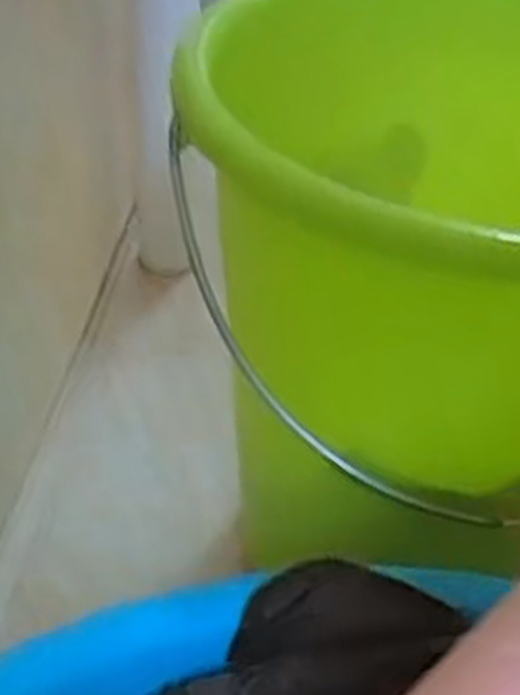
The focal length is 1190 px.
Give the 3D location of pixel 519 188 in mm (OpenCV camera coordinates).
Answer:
(164, -98, 775)

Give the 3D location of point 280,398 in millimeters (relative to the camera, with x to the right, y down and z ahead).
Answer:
(9, 22, 513)

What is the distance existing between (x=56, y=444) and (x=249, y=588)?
0.325 m

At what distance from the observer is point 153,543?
74.2 centimetres

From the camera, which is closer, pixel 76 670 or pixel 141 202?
pixel 76 670

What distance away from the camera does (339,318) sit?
0.484 m

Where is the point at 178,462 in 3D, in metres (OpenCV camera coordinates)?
(-0.055, 0.079, 0.817)

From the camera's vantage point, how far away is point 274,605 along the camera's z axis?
0.460m

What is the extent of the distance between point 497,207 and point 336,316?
337mm

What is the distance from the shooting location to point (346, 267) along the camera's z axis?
47.2cm

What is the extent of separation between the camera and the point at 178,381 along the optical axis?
900 mm

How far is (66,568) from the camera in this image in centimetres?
71.0

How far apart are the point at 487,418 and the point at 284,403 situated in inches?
3.52

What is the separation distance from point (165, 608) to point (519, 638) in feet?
0.646

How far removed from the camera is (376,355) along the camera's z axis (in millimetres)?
493

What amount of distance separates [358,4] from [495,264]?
26.2cm

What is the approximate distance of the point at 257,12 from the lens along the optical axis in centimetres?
65.8

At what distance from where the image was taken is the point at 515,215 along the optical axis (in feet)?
2.592

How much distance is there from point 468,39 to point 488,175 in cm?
10.0

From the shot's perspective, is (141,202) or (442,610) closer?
(442,610)
